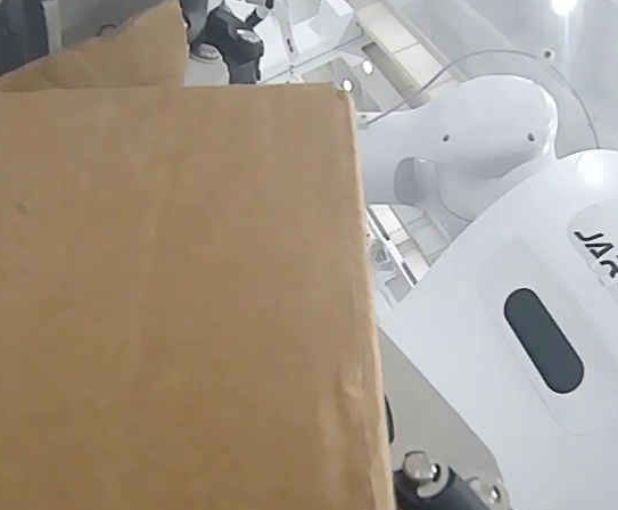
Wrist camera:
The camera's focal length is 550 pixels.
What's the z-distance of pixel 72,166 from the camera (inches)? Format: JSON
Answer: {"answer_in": 3.5}
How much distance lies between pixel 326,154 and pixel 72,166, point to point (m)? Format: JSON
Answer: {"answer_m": 0.039}
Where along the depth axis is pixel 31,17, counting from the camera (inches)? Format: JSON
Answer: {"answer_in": 6.9}
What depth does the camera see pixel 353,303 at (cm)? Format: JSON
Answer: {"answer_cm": 7.1}
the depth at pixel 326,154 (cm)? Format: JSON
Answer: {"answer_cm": 9.0}
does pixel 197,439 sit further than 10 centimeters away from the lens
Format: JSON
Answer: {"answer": false}
